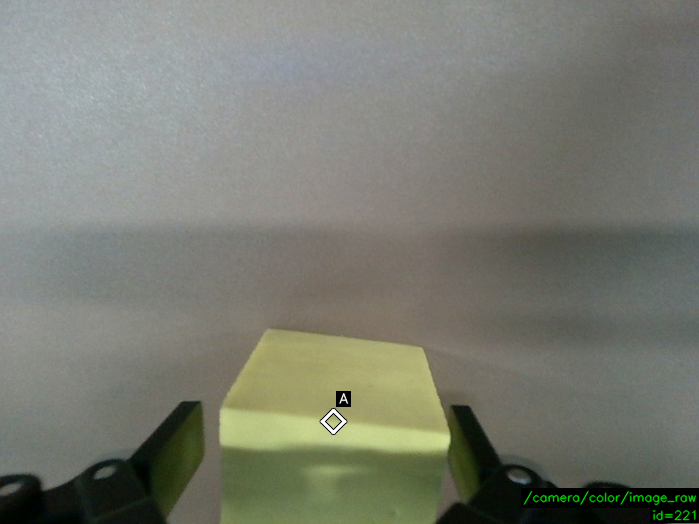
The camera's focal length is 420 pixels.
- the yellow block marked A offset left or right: right 5 millimetres
